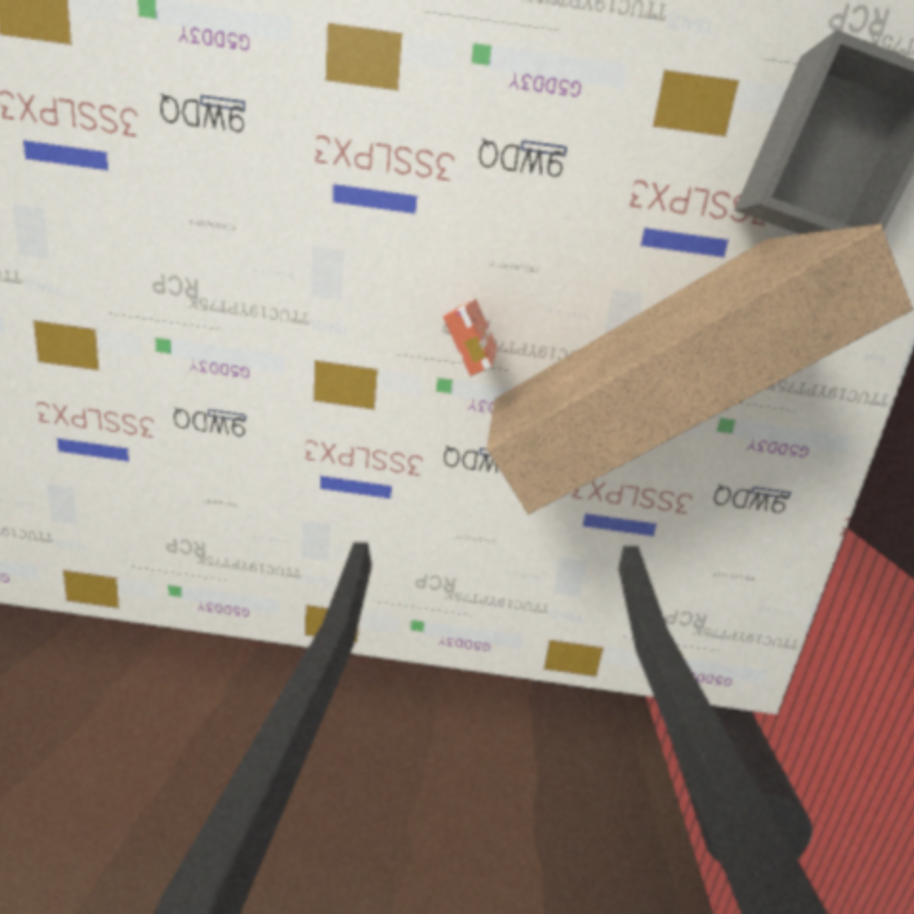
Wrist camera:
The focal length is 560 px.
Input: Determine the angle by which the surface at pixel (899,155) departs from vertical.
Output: 0 deg.
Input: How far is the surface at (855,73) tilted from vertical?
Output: 1 deg.
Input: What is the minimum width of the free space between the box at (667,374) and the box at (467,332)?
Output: 30 mm.
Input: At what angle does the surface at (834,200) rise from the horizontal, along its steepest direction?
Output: 0 deg.
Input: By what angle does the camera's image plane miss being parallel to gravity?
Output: 71 deg.
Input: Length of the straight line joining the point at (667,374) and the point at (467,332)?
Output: 100 mm.
